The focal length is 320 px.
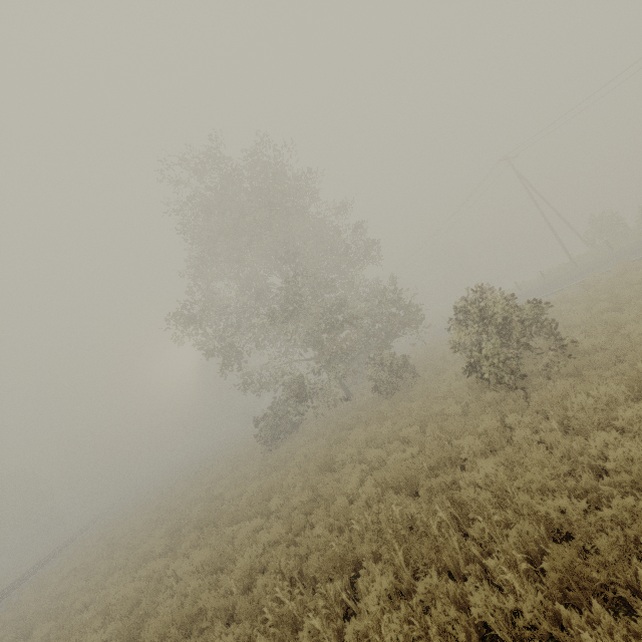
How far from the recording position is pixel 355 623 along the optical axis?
4.70 m

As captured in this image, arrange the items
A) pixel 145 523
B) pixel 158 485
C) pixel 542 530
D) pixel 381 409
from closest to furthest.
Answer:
pixel 542 530 < pixel 381 409 < pixel 145 523 < pixel 158 485

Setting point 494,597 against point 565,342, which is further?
point 565,342

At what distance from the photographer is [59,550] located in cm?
2789

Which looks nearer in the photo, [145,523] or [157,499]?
[145,523]

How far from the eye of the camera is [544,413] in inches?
299

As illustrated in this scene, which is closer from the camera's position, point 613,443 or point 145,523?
point 613,443

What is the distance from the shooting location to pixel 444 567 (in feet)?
16.4

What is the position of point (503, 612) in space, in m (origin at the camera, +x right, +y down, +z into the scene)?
(2.22, 3.55, 3.91)

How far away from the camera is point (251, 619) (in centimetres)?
604

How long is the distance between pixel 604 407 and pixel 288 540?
7758 mm

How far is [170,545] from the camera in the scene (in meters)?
13.4

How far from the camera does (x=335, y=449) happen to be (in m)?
12.3

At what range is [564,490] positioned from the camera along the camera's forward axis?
4680 millimetres

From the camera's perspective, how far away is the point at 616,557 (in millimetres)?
3512

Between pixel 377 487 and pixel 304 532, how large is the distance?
2.31 m

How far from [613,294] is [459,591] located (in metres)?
13.1

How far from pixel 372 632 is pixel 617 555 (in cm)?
298

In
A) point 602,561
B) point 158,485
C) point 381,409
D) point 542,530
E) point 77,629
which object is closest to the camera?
point 602,561
